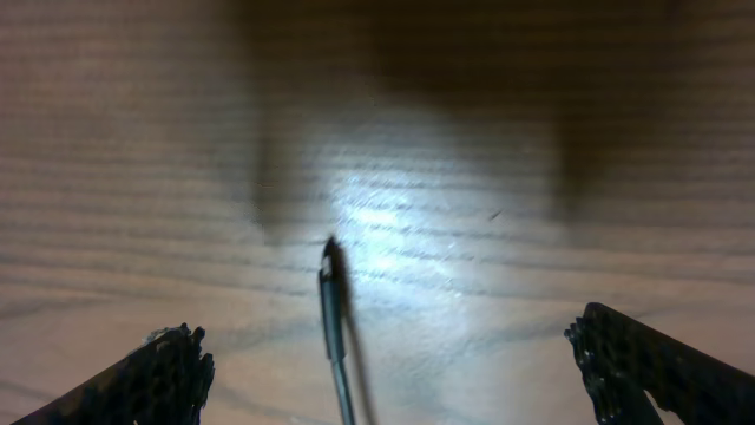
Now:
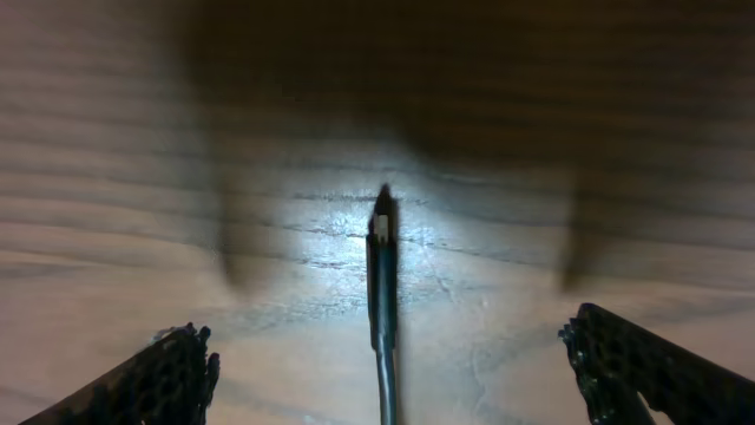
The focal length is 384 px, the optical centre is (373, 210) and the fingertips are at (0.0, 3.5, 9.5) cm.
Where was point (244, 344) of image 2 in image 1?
[238, 357]
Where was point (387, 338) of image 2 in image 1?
[336, 349]
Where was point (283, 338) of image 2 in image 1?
[268, 351]
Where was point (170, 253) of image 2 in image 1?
[179, 287]
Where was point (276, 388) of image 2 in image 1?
[265, 394]
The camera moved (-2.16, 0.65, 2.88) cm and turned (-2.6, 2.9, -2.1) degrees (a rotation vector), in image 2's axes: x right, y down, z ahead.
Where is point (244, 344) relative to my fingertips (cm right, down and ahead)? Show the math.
In image 1: (238, 357)
Lens distortion: small
With the camera's turn undone = (238, 357) rotated by (2.6, -2.9, 2.1) degrees = (213, 335)
Disparity in x = 213 - 244 = -31 px
Pixels from centre = 213 - 373 = -160 px
Depth = (focal length * move right - pixels from centre * move ahead) / disparity = (384 * (-2.16) - (-160) * 2.88) / (-31) = (-829.44 - (-460.8)) / (-31) = -368.64 / (-31) = 11.9 cm
Right of the camera = (x - centre x) * depth / focal length = (244 - 373) * 11.9 / 384 = -4.0 cm
Down from the camera = (y - centre y) * depth / focal length = (344 - 210) * 11.9 / 384 = 4.2 cm
From the fingertips = (right, down, depth) - fingertips = (-4.0, 4.2, 11.9) - (0.0, 3.5, 9.5) = (-4.0, 0.7, 2.4) cm
Would closing now pinch that exact spot? no
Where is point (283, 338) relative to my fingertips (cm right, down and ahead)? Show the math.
In image 1: (268, 351)
Lens distortion: small
With the camera's turn undone = (268, 351) rotated by (2.6, -2.9, 2.1) degrees = (244, 329)
Disparity in x = 244 - 283 = -39 px
Pixels from centre = 244 - 373 = -129 px
Depth = (focal length * move right - pixels from centre * move ahead) / disparity = (384 * (-2.16) - (-129) * 2.88) / (-39) = (-829.44 - (-371.52)) / (-39) = -457.92 / (-39) = 11.7 cm
Right of the camera = (x - centre x) * depth / focal length = (283 - 373) * 11.7 / 384 = -2.7 cm
Down from the camera = (y - centre y) * depth / focal length = (338 - 210) * 11.7 / 384 = 3.9 cm
From the fingertips = (right, down, depth) - fingertips = (-2.7, 3.9, 11.7) - (0.0, 3.5, 9.5) = (-2.7, 0.4, 2.2) cm
Would closing now pinch that exact spot? no
